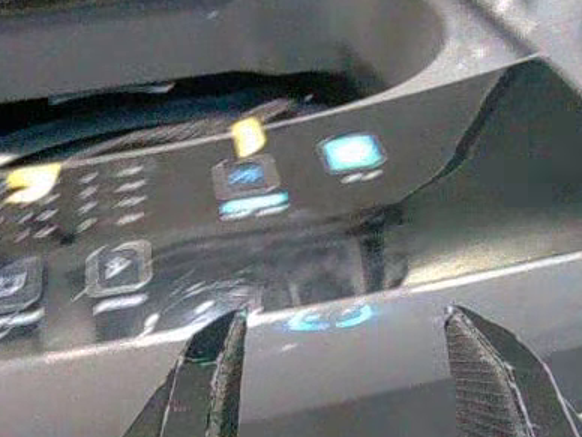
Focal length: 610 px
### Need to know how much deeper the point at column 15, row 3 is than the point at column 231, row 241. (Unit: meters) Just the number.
0.266

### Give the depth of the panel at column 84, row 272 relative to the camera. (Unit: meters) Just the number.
0.185

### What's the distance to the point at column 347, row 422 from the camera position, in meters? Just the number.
0.173

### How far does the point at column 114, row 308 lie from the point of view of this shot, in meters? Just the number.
0.174

